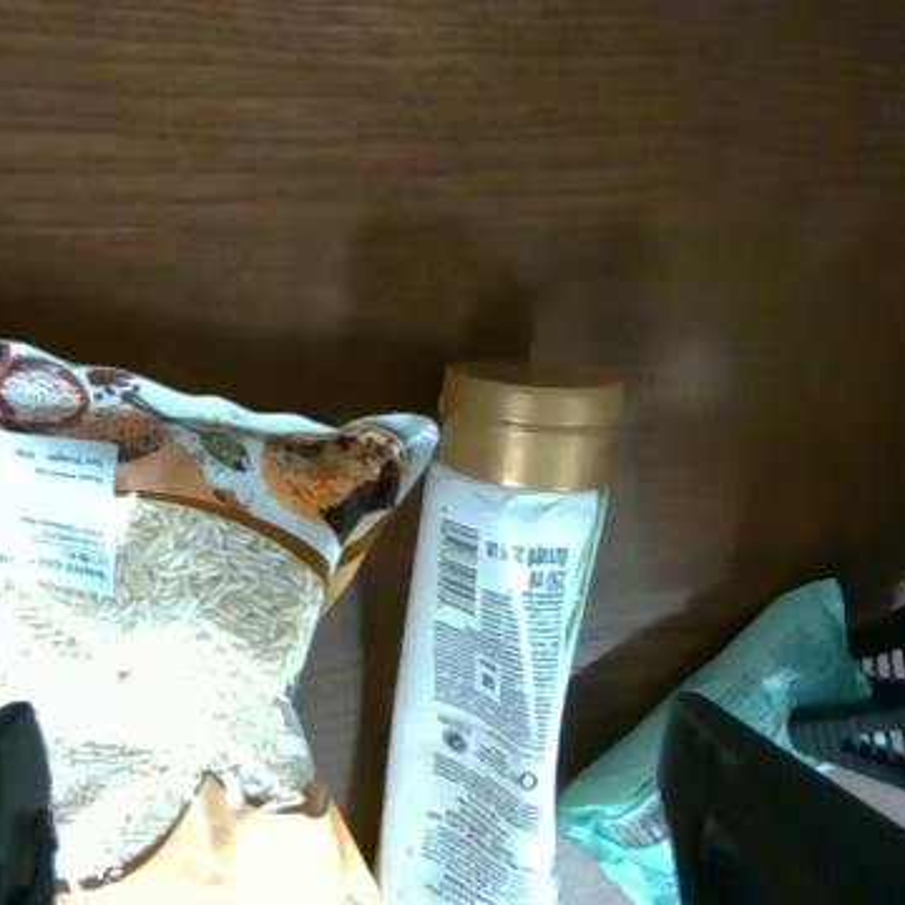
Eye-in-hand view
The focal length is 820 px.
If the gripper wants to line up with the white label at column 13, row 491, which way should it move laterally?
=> left
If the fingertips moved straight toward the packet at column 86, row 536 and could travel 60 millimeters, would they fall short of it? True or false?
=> true
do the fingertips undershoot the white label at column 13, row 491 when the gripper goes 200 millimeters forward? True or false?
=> false
